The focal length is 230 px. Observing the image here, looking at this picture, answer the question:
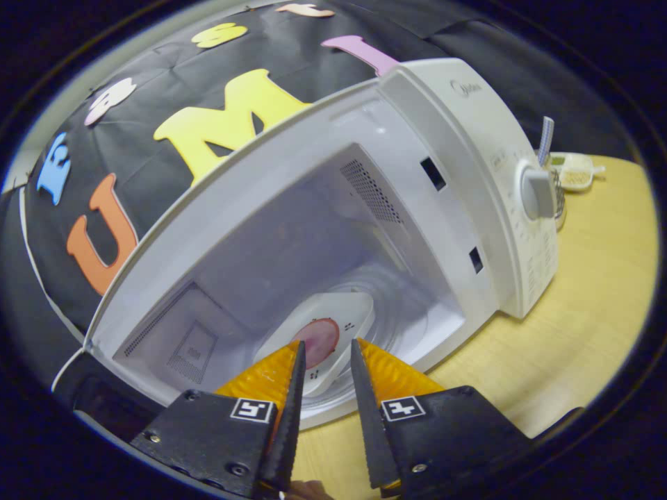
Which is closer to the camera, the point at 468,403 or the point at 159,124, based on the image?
the point at 468,403

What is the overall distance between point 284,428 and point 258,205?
0.139 m

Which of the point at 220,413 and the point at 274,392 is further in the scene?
the point at 274,392

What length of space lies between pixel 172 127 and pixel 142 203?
24.7cm

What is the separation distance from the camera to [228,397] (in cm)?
6.6

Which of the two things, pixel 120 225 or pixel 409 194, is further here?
pixel 120 225

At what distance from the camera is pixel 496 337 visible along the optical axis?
16.4cm

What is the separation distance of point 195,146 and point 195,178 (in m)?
0.100

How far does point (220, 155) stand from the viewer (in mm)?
466

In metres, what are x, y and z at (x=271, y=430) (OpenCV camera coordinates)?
(-0.020, 0.071, 0.054)

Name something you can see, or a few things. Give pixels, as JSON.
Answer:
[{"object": "microwave", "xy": [359, 229]}]

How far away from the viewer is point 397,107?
0.152 metres

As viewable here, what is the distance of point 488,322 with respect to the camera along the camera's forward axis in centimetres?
18.6

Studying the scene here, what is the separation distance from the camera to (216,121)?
443 mm

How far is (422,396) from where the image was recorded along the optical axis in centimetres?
7.0

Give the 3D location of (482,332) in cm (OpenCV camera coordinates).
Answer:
(15.3, 8.7, 18.1)

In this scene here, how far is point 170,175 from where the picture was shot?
43.5cm

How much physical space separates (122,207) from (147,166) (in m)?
0.141
